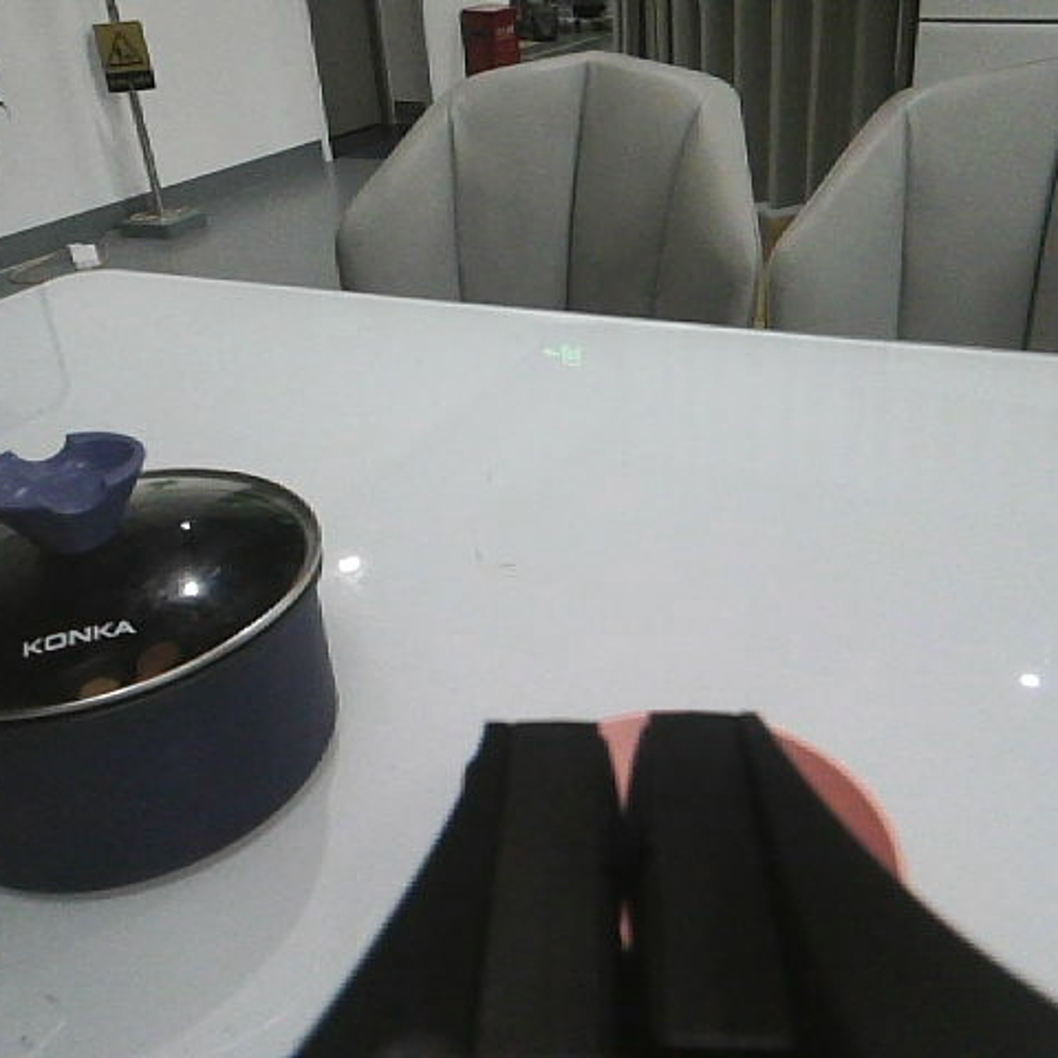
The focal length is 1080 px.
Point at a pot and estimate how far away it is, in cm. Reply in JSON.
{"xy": [115, 682], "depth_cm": 36.5}
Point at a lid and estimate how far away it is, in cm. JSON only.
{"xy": [18, 629], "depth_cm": 38.6}
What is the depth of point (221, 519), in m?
0.471
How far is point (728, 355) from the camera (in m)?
0.854
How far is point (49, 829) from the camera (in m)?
0.379
